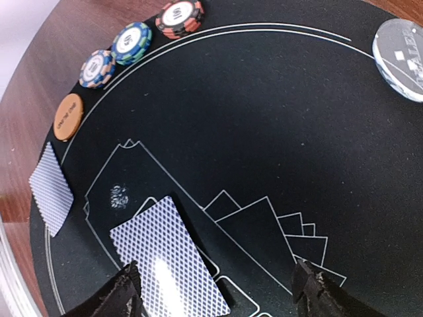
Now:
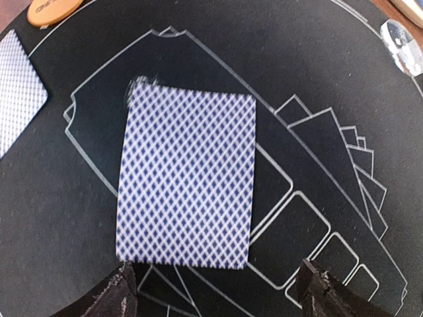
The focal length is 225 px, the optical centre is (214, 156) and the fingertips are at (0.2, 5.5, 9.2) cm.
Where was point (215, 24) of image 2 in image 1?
[158, 128]
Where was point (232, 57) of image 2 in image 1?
[171, 160]
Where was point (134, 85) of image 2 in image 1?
[113, 191]
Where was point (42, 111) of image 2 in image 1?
[73, 206]
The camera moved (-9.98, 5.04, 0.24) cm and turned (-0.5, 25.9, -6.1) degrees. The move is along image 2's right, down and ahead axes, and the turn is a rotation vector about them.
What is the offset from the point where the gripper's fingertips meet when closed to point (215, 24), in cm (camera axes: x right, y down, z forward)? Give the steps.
Match in image 1: (158, 128)
Lens distortion: noticeable, but triangulation still works here
Corrected for the turn = (158, 128) rotated by (0.5, -25.9, 6.1) degrees = (31, 105)
Disparity in x = 31 - 215 = -184 px
Pixels from centre = 31 - 214 = -183 px
Depth = (focal length * move right - pixels from centre * move ahead) / disparity = (225 * (-9.98) - (-183) * 0.24) / (-184) = (-2245.5 - (-43.92)) / (-184) = -2201.58 / (-184) = 12.0 cm
Right of the camera: about 0.0 cm
Down from the camera: about -8.0 cm
From the fingertips = (right, down, depth) - fingertips = (0.0, -8.0, 12.0) - (0.2, 5.5, 9.2) = (-0.2, -13.5, 2.8) cm
Between the fingers? no
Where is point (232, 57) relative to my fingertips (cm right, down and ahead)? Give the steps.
Match in image 1: (171, 160)
Lens distortion: small
Corrected for the turn = (171, 160) rotated by (0.5, -25.9, 6.1) degrees = (46, 147)
Disparity in x = 46 - 232 = -186 px
Pixels from centre = 46 - 214 = -168 px
Depth = (focal length * move right - pixels from centre * move ahead) / disparity = (225 * (-9.98) - (-168) * 0.24) / (-186) = (-2245.5 - (-40.32)) / (-186) = -2205.18 / (-186) = 11.9 cm
Right of the camera: about 1.0 cm
Down from the camera: about -5.7 cm
From the fingertips = (right, down, depth) - fingertips = (1.0, -5.7, 11.9) - (0.2, 5.5, 9.2) = (0.8, -11.2, 2.7) cm
Between the fingers? no
